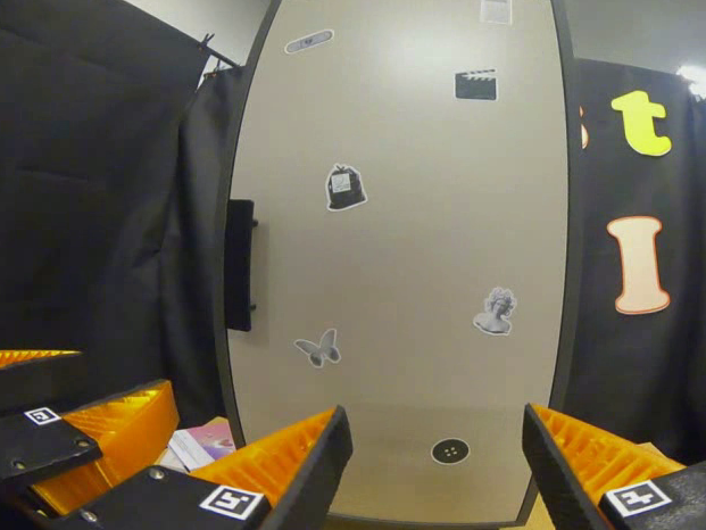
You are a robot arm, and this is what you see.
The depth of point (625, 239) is 81.1 centimetres.
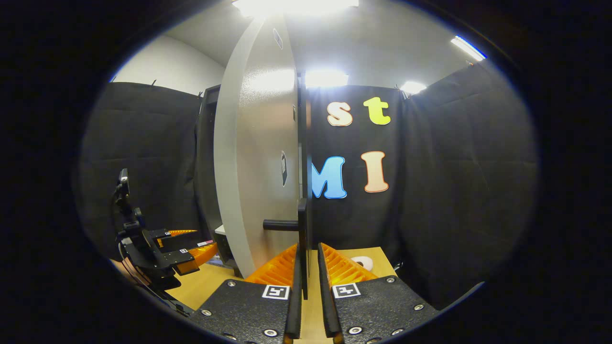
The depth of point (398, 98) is 93.5 centimetres.
